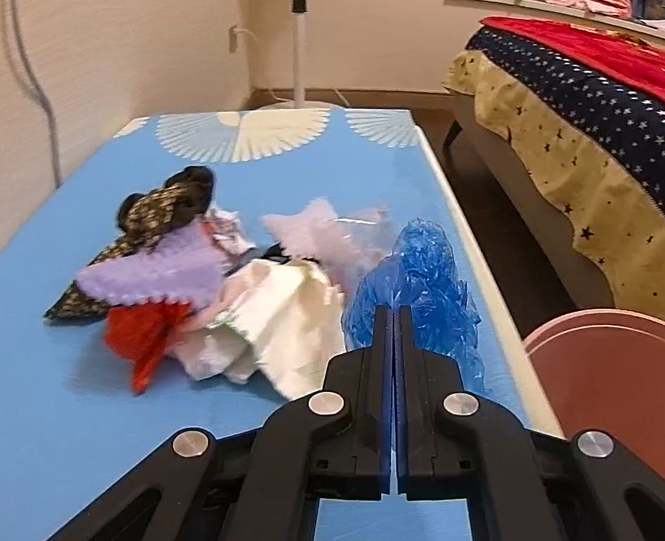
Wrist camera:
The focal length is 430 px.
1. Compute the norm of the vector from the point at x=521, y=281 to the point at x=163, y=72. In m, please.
0.864 m or so.
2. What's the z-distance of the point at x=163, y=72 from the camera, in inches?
Around 29.1 in.
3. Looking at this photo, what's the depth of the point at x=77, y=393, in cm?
It's 25.2 cm away.
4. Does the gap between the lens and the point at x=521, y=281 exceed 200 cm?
Nope.
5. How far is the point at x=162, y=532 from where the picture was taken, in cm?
I'd estimate 5.3 cm.
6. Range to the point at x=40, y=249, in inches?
Estimated at 14.2 in.
